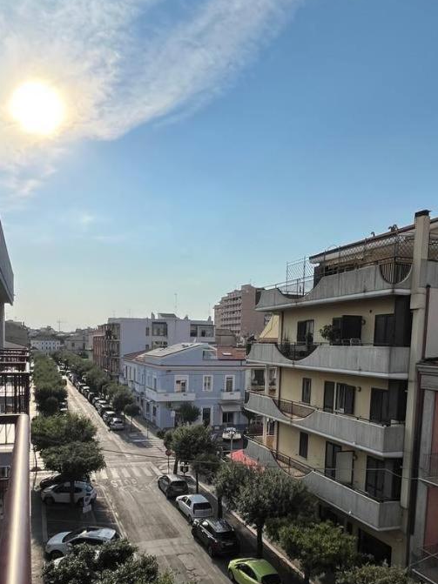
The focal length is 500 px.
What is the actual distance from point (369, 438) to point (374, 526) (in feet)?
7.75

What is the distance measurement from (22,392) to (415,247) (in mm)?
10609

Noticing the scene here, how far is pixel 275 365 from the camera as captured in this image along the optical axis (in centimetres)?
1917

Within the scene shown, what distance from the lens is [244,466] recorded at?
55.3 ft

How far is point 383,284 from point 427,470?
196 inches

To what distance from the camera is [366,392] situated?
583 inches

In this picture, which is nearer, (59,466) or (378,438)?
(378,438)

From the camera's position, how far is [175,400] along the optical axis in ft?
121

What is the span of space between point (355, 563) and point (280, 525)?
7.85 feet

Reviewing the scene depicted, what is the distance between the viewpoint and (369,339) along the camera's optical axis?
583 inches

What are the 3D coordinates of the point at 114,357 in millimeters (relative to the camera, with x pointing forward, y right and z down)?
(61643, -13331, 8604)

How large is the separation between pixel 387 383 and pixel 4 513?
13473mm

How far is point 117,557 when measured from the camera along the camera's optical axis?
10536mm

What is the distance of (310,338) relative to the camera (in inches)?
709

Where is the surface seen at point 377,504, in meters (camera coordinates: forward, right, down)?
(12.85, 4.26, 5.76)

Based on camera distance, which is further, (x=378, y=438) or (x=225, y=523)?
(x=225, y=523)

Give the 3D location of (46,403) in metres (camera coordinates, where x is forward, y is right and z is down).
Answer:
(33.24, -12.16, 7.94)

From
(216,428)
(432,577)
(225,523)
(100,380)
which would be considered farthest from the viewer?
(100,380)

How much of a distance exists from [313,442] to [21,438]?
15408mm

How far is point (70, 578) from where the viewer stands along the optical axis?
9.73 metres

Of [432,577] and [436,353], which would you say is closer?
[432,577]

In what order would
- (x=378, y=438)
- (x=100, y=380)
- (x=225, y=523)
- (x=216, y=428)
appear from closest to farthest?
(x=378, y=438) → (x=225, y=523) → (x=216, y=428) → (x=100, y=380)

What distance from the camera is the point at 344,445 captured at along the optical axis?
15371 millimetres
